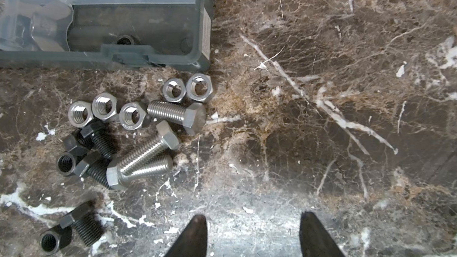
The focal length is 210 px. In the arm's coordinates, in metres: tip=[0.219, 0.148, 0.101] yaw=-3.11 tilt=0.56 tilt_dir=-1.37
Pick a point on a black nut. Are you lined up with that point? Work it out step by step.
Black nut: at (55, 237)
Spot straight below the gripper: (263, 176)
Gap right in the image ~ -0.189 m
Gap up in the image ~ -0.050 m
Image right, in the arm's axes = (cos(yaw), sin(yaw)) = (cos(-3.11), sin(-3.11)) = (-1.000, -0.032)
Image up, in the arm's axes = (-sin(yaw), cos(yaw)) = (0.032, -1.000)
Move = gap right * image right + gap up * image up = -0.189 * (-1.000, -0.032) + (-0.050) * (0.032, -1.000) = (0.187, 0.056) m
New position = tip + move = (0.219, 0.148) + (0.187, 0.056) = (0.406, 0.204) m
Distance to move = sqrt(0.187**2 + 0.056**2) = 0.195 m
Lined up (within 0.02 m)? 0.195 >= 0.02, so no
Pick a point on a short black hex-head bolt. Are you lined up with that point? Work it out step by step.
Short black hex-head bolt: at (93, 131)
Spot straight below the gripper: (263, 176)
Gap right in the image ~ -0.151 m
Gap up in the image ~ 0.040 m
Image right, in the arm's axes = (cos(yaw), sin(yaw)) = (cos(-3.11), sin(-3.11)) = (-1.000, -0.032)
Image up, in the arm's axes = (-sin(yaw), cos(yaw)) = (0.032, -1.000)
Move = gap right * image right + gap up * image up = -0.151 * (-1.000, -0.032) + 0.040 * (0.032, -1.000) = (0.152, -0.035) m
New position = tip + move = (0.219, 0.148) + (0.152, -0.035) = (0.371, 0.113) m
Distance to move = sqrt(0.152**2 + (-0.035)**2) = 0.156 m
Lined up (within 0.02 m)? 0.156 >= 0.02, so no
